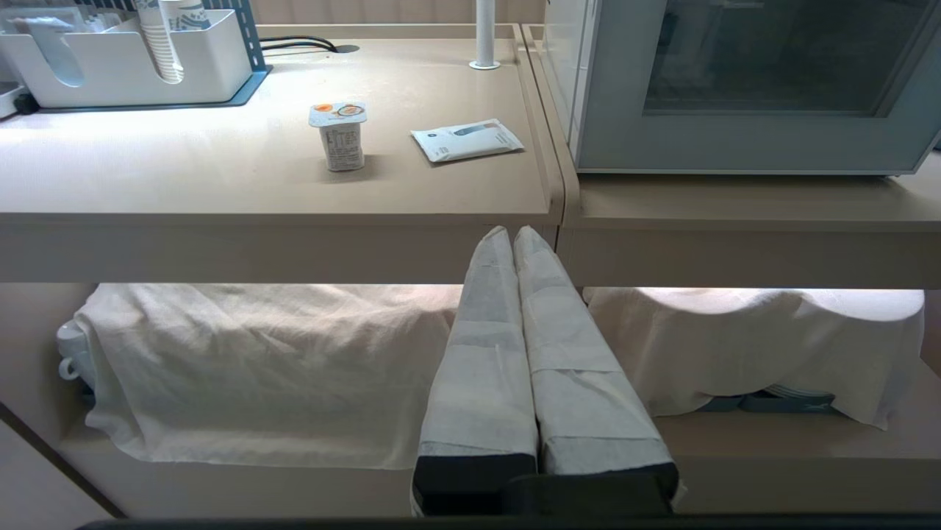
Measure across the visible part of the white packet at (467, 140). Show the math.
Real size ≈ 12.3 cm
Edge pixels: (421, 147), (513, 134)
Size in the image = √((513 - 421)² + (147 - 134)²) = 93 px
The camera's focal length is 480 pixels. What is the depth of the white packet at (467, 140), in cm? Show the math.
Distance from the camera = focal length · real size / size in the image = 480 · 12.3 / 93 = 63.5 cm
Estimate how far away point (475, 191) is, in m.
0.527
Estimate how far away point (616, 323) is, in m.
0.836
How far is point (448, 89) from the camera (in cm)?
77.7
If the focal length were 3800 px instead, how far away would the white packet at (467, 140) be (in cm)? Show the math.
Distance from the camera = focal length · real size / size in the image = 3800 · 12.3 / 93 = 502.6 cm
